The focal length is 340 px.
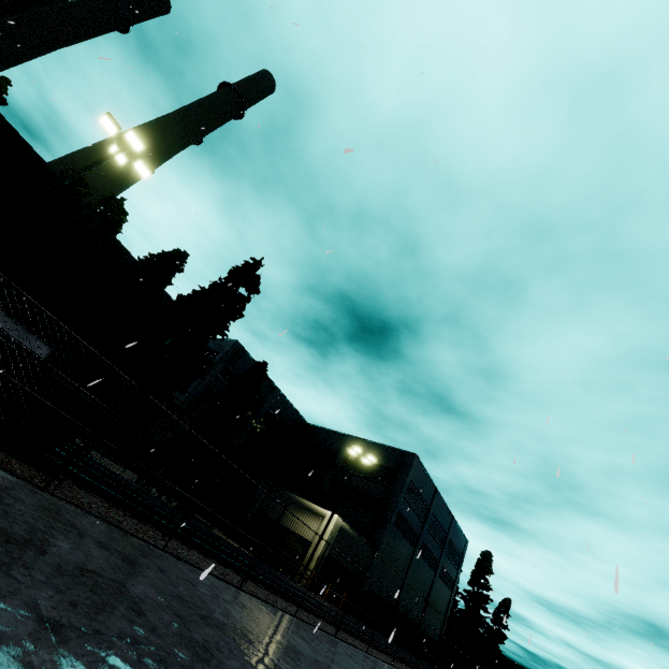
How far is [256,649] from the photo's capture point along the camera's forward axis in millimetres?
4509

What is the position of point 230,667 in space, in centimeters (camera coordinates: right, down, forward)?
(-103, 334, 343)

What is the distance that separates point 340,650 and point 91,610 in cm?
890

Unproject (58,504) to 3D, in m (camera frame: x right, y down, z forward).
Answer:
(-4.06, 2.52, 5.11)

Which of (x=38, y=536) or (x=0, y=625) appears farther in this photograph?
(x=38, y=536)

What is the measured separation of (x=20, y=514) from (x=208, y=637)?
2.46m

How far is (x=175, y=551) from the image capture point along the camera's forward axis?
7650 millimetres

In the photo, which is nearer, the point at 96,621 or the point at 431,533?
the point at 96,621

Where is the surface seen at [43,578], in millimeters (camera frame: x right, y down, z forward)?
(-2332, 1968, 2778)

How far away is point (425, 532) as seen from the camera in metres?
38.3

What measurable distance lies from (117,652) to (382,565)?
1411 inches

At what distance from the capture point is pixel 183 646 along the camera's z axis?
3.19 meters

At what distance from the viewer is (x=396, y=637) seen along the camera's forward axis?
33.3 meters

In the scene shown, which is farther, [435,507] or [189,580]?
[435,507]

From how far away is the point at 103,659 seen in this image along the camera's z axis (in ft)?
7.42

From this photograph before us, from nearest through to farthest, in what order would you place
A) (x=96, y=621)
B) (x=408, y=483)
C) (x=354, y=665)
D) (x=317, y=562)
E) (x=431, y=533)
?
(x=96, y=621) → (x=354, y=665) → (x=317, y=562) → (x=408, y=483) → (x=431, y=533)

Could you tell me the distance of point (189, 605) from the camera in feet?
14.7

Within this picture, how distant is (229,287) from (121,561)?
17.8m

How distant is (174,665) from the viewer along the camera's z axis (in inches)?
109

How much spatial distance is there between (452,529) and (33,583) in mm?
52071

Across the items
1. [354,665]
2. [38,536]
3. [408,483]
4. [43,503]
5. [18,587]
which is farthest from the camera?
[408,483]

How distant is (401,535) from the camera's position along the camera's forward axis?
113ft

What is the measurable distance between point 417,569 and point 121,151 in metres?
44.4
